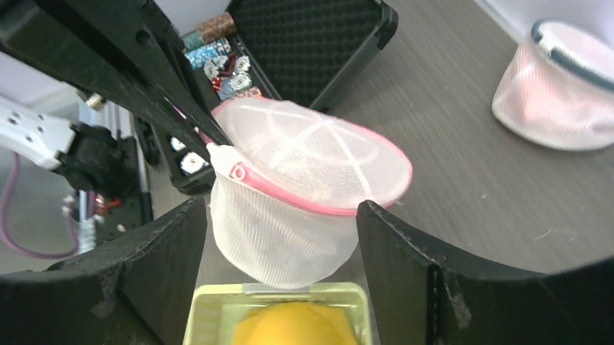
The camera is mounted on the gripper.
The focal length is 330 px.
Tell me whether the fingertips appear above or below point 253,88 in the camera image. below
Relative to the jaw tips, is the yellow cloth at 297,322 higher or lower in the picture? lower
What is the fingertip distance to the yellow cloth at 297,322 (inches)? roughly 12.1 inches
